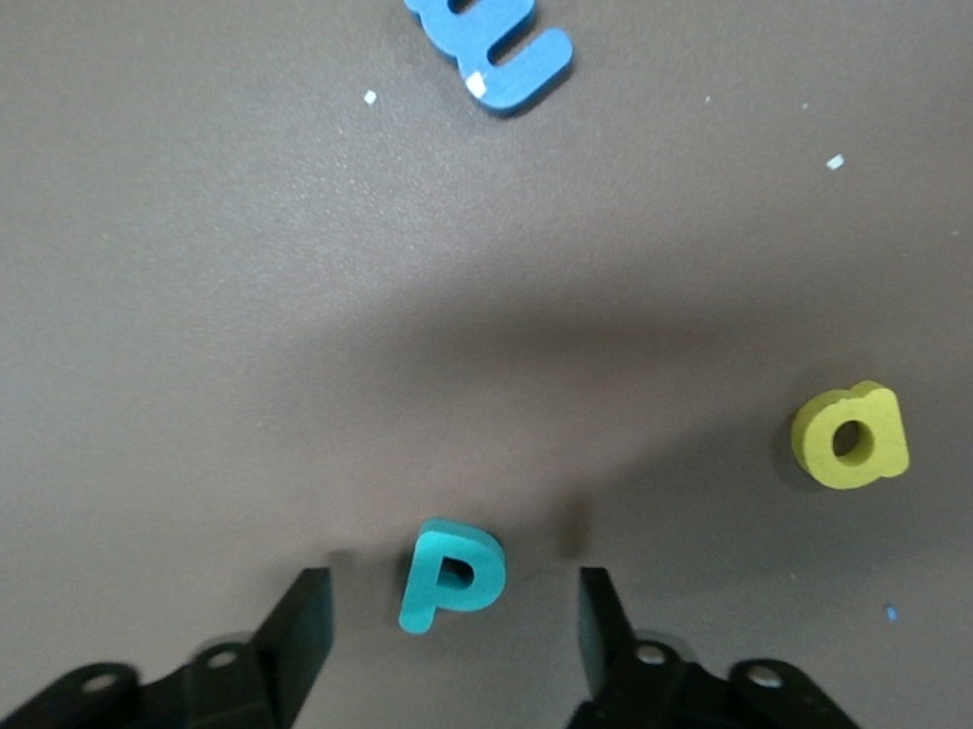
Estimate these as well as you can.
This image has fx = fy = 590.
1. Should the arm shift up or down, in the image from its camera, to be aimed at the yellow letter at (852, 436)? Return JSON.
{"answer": "up"}
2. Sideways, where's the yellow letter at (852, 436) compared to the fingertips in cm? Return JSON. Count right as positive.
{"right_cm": 10.3}
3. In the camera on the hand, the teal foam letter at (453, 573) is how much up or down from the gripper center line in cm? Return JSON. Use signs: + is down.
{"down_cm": -0.9}
